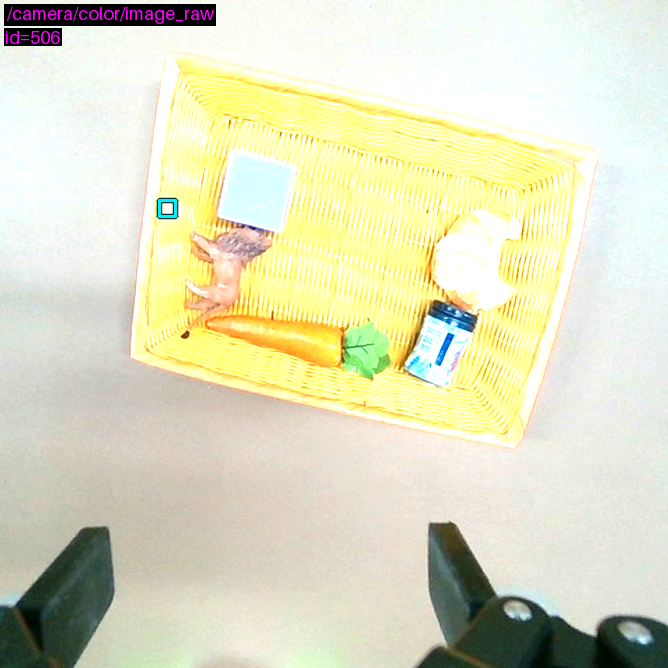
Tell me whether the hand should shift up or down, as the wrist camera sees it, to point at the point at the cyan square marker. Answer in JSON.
{"answer": "up"}
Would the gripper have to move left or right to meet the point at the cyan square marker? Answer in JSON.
{"answer": "left"}
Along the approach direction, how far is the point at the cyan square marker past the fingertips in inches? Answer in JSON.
{"answer_in": 14.2}
